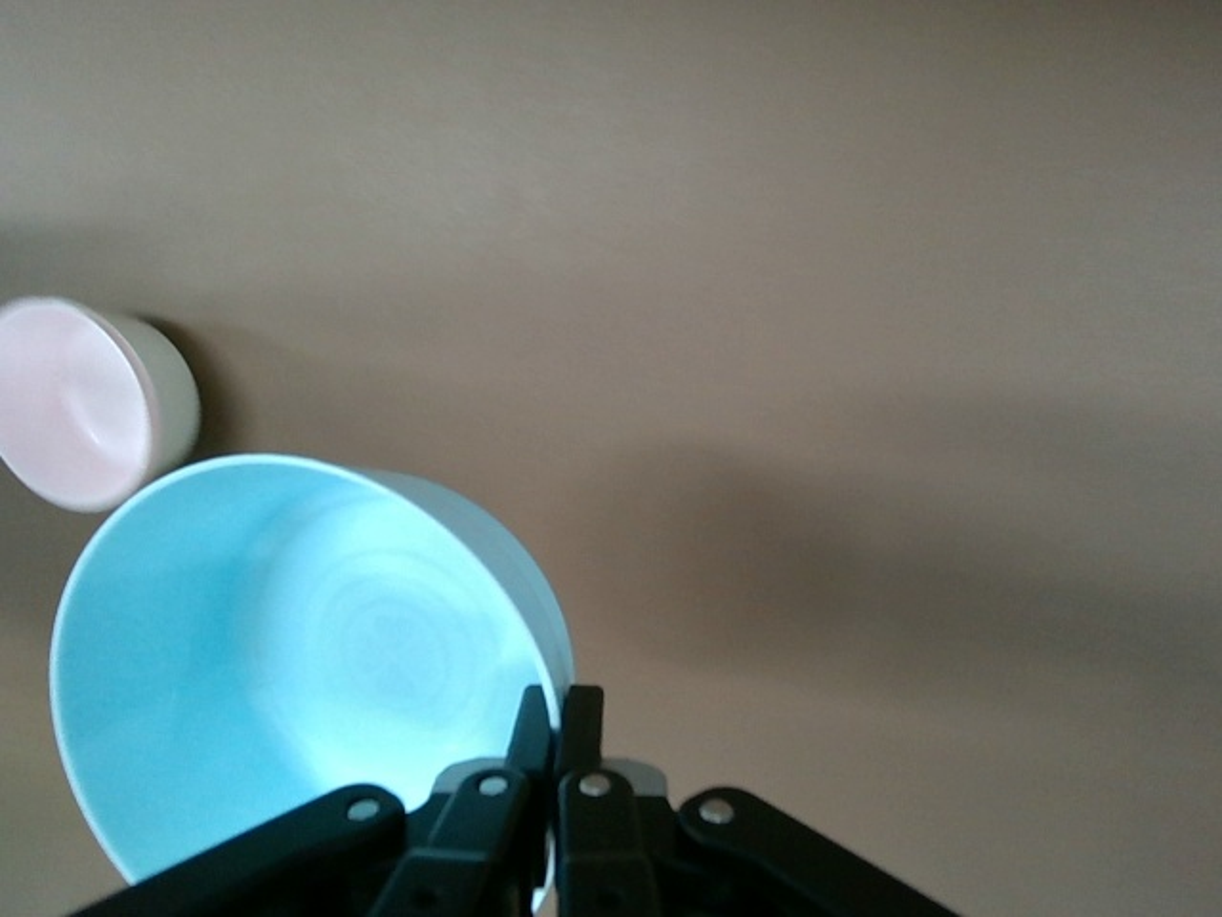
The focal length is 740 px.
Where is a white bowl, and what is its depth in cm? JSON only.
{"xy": [176, 402], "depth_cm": 42.9}
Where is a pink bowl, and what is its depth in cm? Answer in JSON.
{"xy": [69, 402], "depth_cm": 44.2}
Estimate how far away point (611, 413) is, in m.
0.40
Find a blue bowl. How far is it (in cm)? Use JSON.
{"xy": [287, 648], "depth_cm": 19.5}
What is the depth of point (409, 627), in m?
0.19
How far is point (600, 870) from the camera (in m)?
0.09
